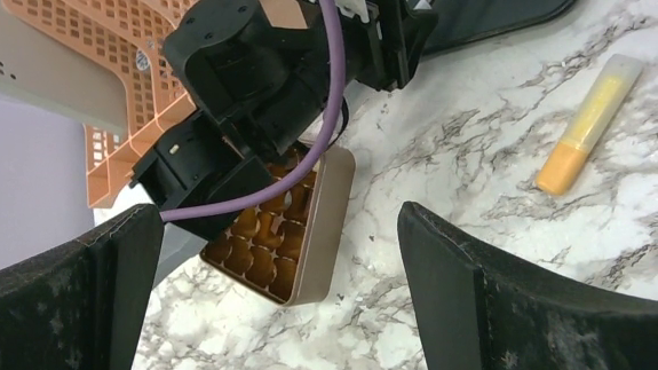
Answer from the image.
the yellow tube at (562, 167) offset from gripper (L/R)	21.9 cm right
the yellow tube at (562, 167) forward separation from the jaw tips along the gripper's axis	14.0 cm
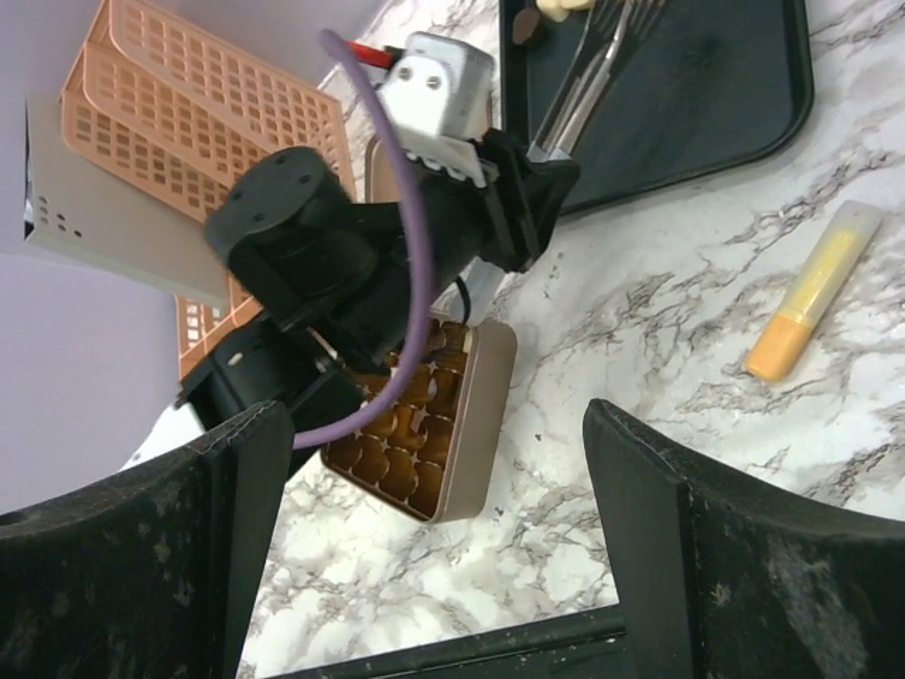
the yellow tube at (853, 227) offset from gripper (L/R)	24.3 cm right
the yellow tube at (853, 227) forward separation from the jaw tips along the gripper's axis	18.2 cm
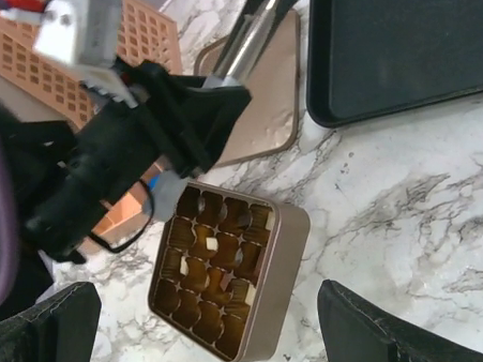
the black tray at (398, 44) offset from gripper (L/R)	18.2 cm right
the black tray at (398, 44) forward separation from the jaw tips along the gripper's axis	33.1 cm
